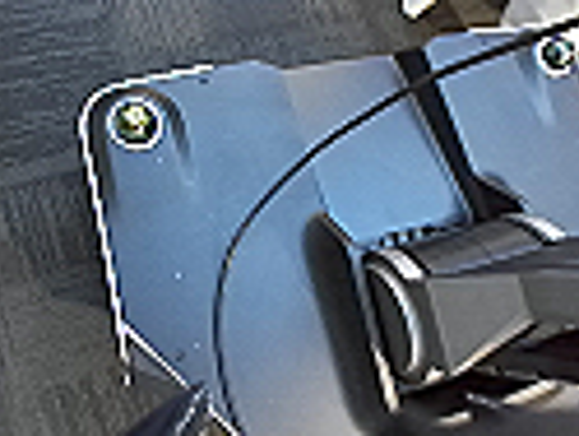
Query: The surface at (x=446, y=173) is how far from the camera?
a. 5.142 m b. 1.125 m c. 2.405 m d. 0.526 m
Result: d.
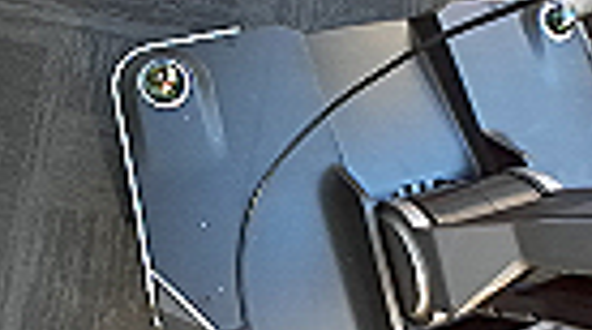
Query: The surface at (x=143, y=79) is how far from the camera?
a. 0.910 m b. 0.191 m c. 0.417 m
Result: c.
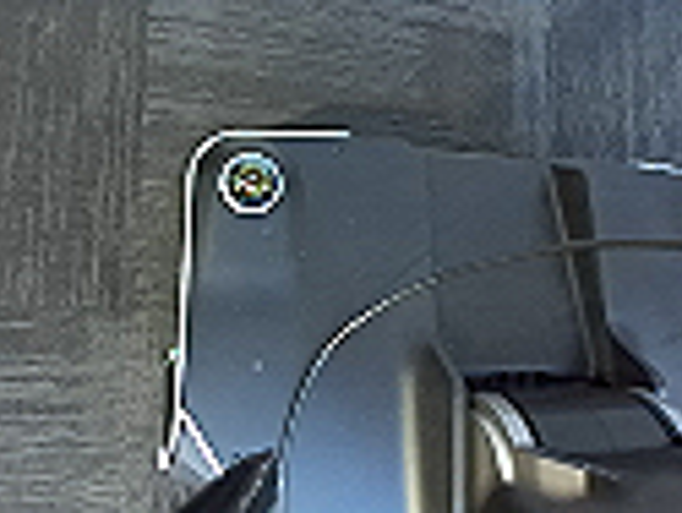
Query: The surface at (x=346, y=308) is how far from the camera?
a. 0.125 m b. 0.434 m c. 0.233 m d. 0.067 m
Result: b.
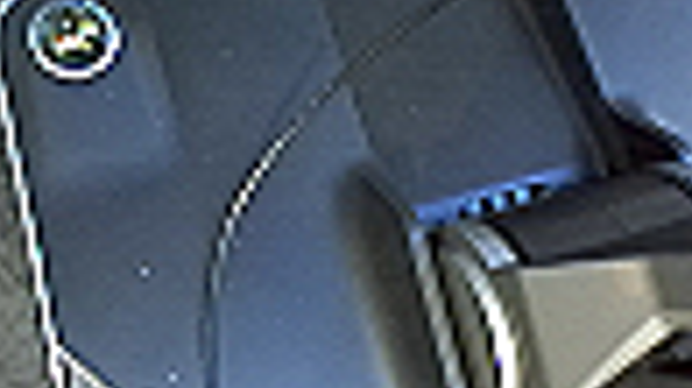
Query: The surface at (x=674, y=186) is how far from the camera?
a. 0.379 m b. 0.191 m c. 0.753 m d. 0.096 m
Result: a.
